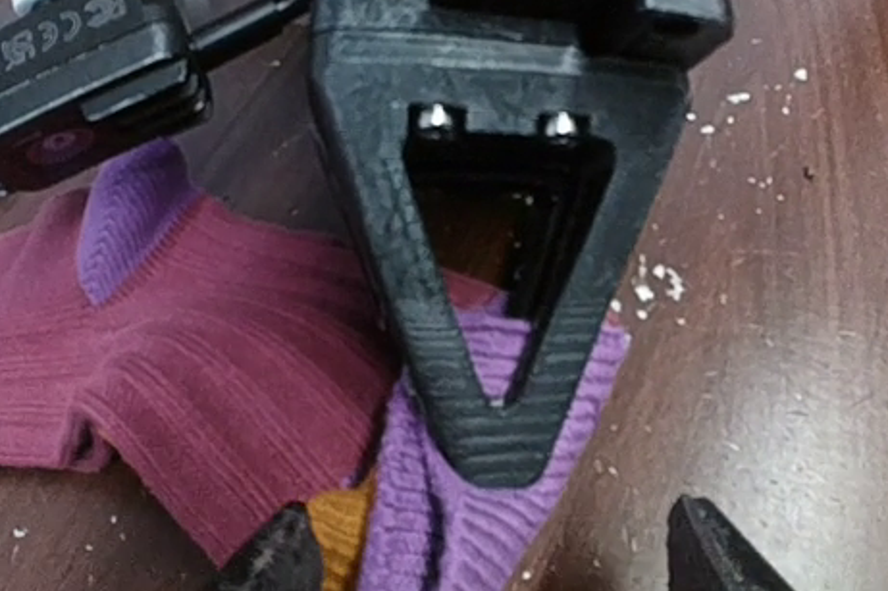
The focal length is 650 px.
| the sock seen at 451,539 left/right from fingers | Left by 0.3in |
| hand-cam up/down offset from the tool axis to the sock seen at 451,539 | Down by 0.2in |
